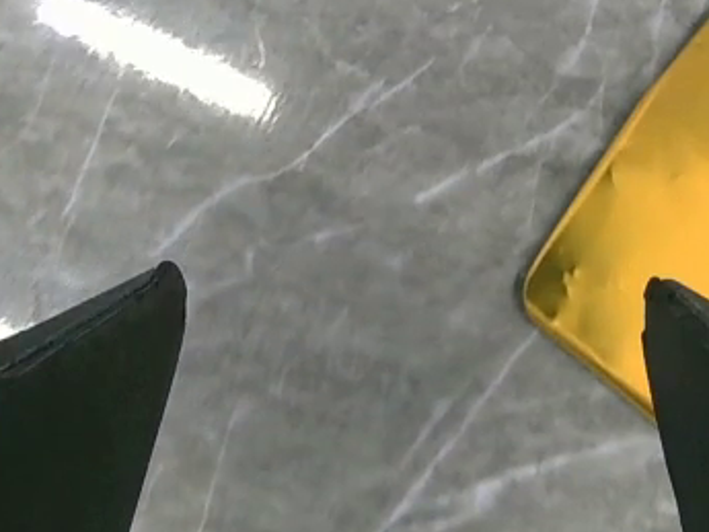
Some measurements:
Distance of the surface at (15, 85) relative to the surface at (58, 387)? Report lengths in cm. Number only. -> 22.0
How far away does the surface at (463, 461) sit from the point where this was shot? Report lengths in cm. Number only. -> 34.7
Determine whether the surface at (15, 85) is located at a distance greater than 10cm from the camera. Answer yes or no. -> Yes.
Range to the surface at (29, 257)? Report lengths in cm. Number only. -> 30.5
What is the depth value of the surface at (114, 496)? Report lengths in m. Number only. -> 0.127
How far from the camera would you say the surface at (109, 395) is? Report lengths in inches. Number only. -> 4.9
